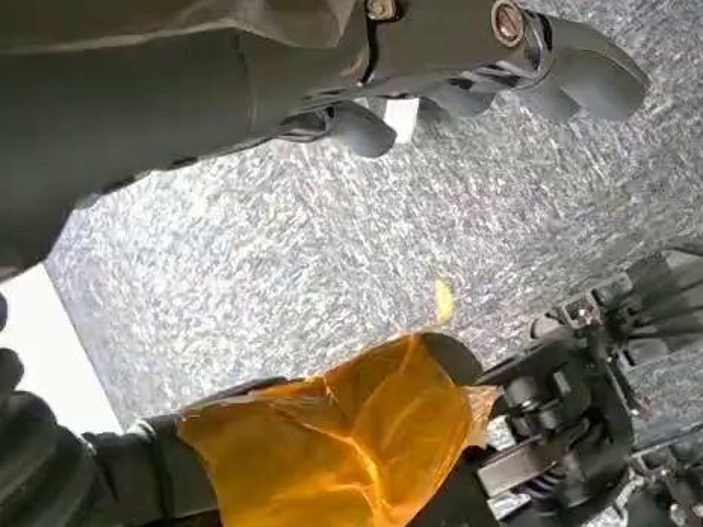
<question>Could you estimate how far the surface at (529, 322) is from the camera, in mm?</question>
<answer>828 millimetres.</answer>
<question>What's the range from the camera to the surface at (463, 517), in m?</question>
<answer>0.280 metres.</answer>
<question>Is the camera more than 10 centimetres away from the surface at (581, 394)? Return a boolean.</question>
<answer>True</answer>
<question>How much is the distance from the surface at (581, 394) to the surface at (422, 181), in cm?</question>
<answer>61.6 centimetres.</answer>
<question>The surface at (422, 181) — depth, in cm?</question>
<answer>89.9 centimetres.</answer>
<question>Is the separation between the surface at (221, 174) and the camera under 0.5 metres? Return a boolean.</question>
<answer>False</answer>
